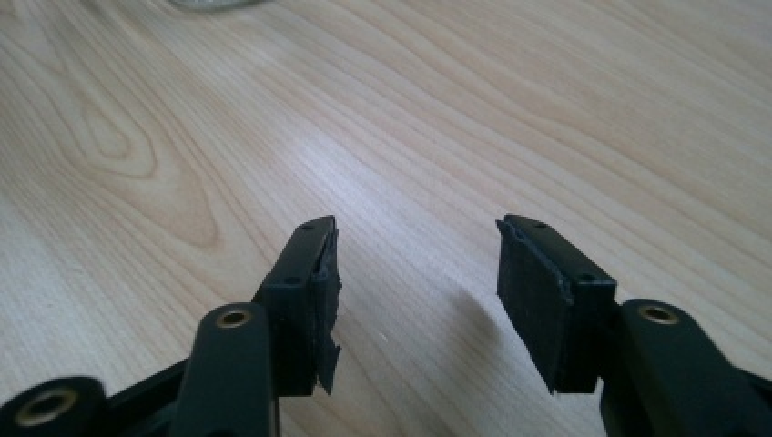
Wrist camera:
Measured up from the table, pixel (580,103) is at 0 centimetres.
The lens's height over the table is 11 centimetres.
